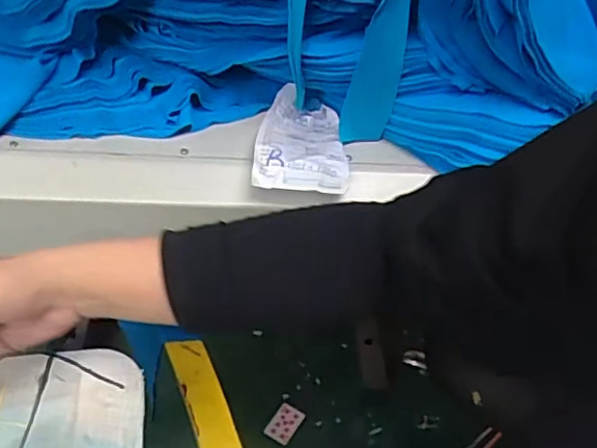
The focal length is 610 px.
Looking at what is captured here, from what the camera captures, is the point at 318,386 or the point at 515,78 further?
the point at 318,386

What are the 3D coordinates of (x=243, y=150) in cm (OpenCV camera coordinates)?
(-4.7, -6.1, 51.4)

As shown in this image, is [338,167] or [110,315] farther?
[338,167]

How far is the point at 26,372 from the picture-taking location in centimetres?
49.4

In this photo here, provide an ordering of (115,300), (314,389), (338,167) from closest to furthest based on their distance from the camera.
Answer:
1. (115,300)
2. (338,167)
3. (314,389)

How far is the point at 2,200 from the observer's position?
487 millimetres

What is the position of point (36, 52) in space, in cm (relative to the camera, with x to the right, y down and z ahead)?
(-21.8, -14.3, 51.1)

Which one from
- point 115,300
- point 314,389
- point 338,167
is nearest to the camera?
point 115,300

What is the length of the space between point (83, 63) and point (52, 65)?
25 millimetres

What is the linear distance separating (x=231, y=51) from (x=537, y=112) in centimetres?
25.4

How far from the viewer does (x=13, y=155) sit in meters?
0.500

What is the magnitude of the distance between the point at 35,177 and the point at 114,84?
0.341 ft

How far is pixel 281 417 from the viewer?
140.9 cm

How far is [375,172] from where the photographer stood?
1.711 feet

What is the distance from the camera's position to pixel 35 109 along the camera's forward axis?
1.676ft

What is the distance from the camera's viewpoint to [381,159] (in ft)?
1.734

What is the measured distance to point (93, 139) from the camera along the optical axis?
51.5 cm

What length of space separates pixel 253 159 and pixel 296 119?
0.221ft

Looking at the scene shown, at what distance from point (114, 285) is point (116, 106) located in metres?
0.177

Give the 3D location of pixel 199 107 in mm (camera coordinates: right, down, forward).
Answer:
(-90, -106, 555)

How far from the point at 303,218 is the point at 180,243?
0.090m

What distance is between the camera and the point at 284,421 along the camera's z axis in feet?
4.619

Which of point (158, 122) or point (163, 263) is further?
point (158, 122)
